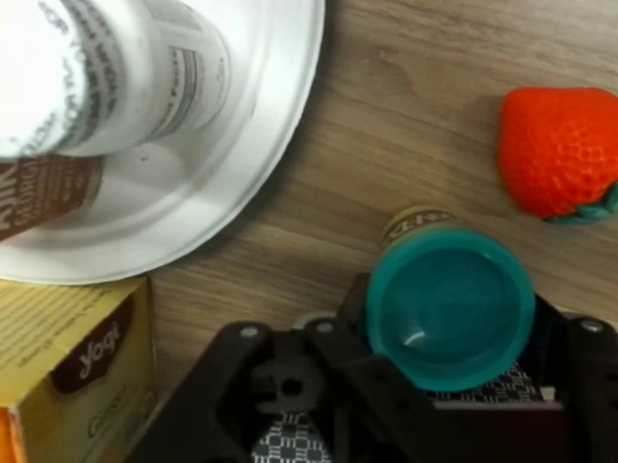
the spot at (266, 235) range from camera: 0.197 m
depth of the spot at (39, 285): 0.197 m
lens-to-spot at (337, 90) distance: 0.173 m
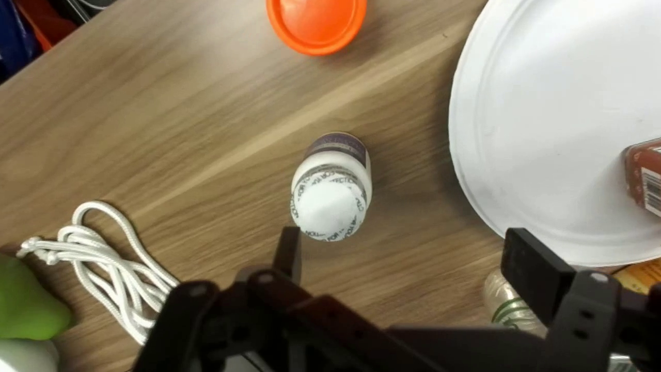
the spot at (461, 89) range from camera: 0.227 m
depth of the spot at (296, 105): 0.262 m
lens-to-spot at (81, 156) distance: 0.290 m
